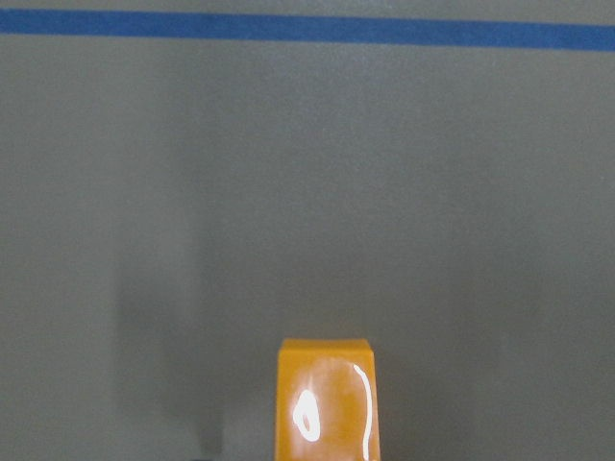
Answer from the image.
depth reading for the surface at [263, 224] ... 17 cm
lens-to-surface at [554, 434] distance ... 16 cm
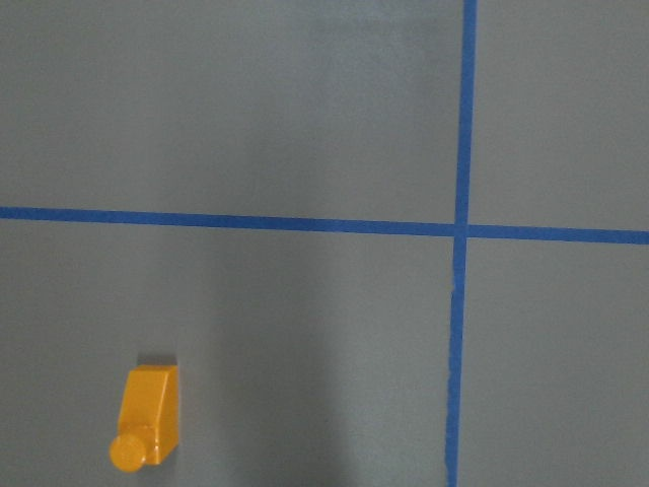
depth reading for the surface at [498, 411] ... 36 cm
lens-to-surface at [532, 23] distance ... 35 cm
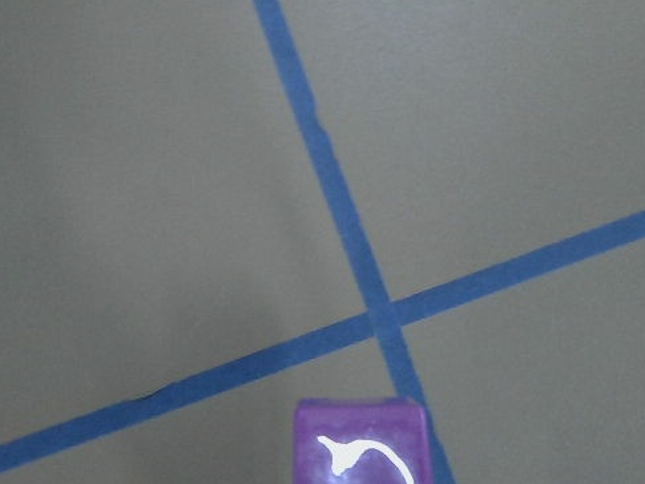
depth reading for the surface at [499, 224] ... 23 cm
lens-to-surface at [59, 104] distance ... 24 cm
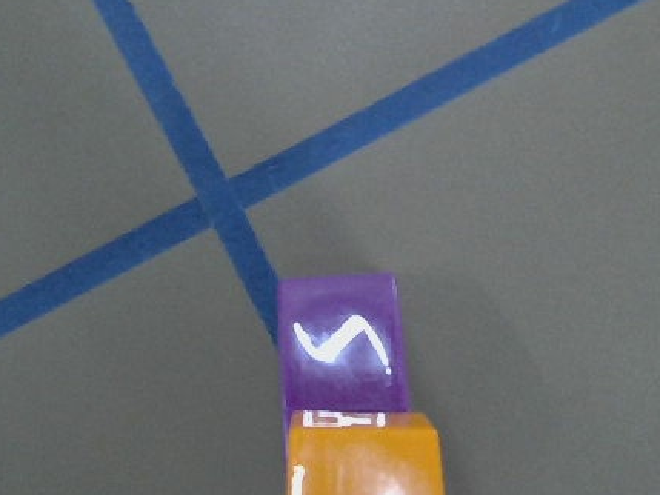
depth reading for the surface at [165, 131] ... 21 cm
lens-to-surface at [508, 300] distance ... 20 cm
